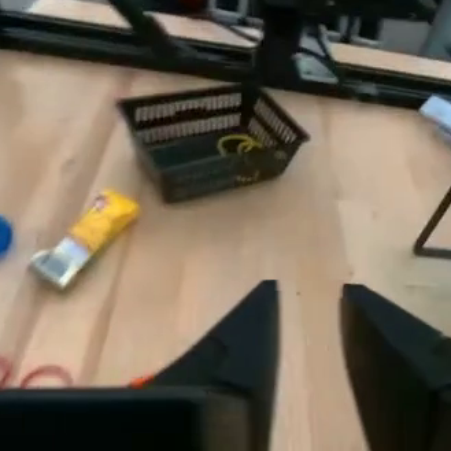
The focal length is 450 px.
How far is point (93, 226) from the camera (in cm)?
33.8
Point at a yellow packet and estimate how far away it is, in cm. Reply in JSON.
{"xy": [58, 265], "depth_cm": 31.1}
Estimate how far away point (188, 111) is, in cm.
45.7
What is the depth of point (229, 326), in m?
0.077
